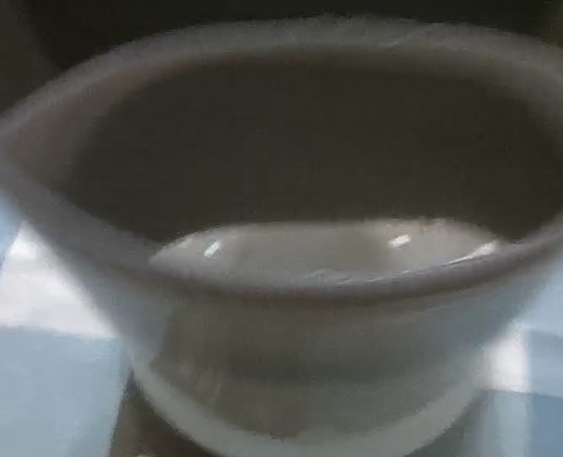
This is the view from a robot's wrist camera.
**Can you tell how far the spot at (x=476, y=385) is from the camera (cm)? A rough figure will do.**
~16 centimeters.

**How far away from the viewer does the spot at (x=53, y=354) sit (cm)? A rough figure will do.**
~17 centimeters.

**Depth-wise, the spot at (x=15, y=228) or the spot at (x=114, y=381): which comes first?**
The spot at (x=114, y=381).

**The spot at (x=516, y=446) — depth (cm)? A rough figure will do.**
~15 centimeters.

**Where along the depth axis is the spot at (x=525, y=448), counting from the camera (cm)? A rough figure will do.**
~15 centimeters.

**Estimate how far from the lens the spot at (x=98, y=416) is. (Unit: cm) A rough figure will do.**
~16 centimeters.

